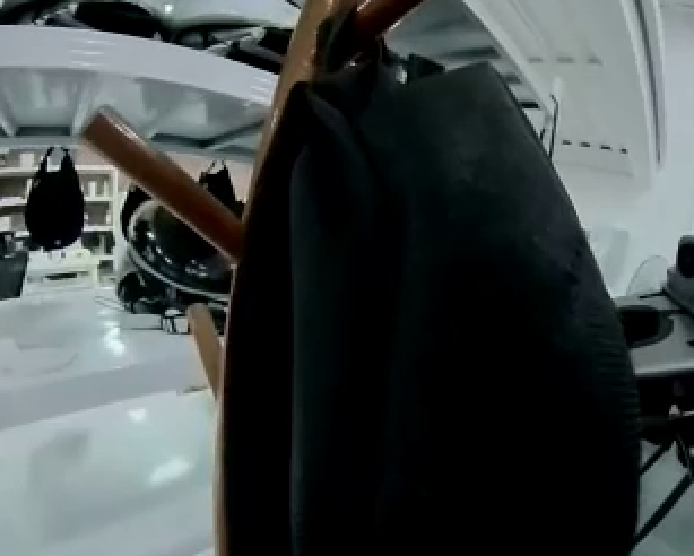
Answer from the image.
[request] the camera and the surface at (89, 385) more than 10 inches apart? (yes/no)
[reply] yes
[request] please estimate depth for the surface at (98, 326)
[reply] 23 inches
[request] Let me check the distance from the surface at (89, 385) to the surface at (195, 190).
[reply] 17 inches
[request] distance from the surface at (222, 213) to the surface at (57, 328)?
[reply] 25 inches
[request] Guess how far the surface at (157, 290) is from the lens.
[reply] 25 inches
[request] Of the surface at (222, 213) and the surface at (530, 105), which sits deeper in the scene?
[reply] the surface at (530, 105)
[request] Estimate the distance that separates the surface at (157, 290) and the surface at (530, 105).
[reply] 53 inches
